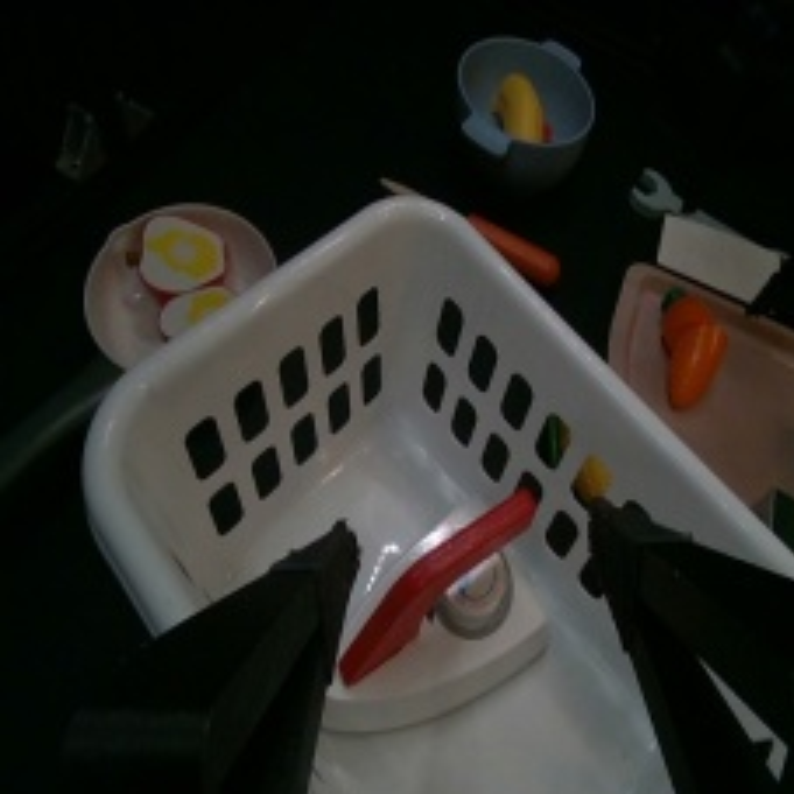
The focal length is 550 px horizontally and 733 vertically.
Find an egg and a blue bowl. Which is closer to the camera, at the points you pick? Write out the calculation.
Egg: at (176, 267), depth ≈ 36.2 cm
Blue bowl: at (564, 99), depth ≈ 49.3 cm
Compare the depths: 36.2 < 49.3
Closer: egg
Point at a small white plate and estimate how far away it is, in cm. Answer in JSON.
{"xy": [428, 659], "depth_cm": 27.0}
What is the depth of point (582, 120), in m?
0.48
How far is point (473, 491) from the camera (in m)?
0.34
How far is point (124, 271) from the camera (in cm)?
35.5
